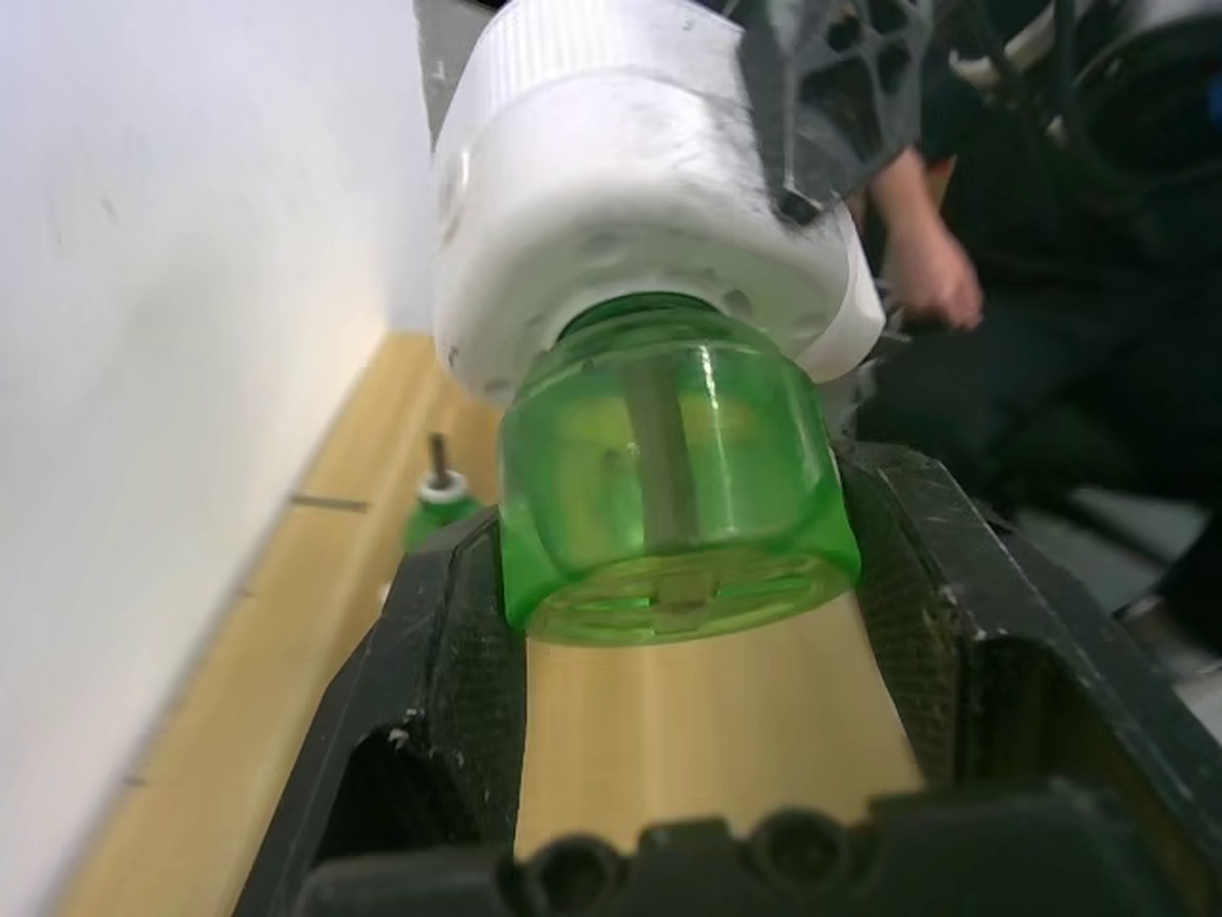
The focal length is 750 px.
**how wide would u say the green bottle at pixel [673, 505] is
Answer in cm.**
3.6cm

